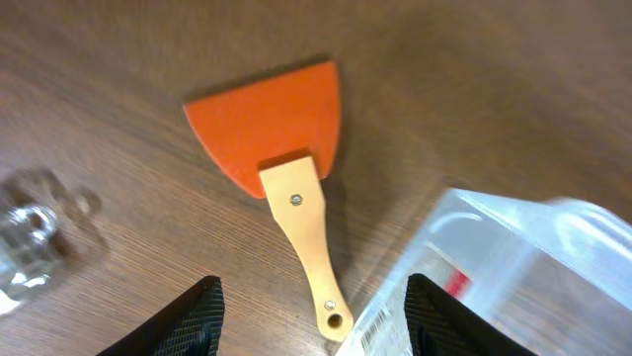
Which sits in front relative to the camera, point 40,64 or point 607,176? point 40,64
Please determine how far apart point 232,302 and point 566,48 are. about 29.3cm
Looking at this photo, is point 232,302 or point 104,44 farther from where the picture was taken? point 232,302
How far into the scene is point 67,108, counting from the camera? about 19.4cm
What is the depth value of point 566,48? about 22.2cm
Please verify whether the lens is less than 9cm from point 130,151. no
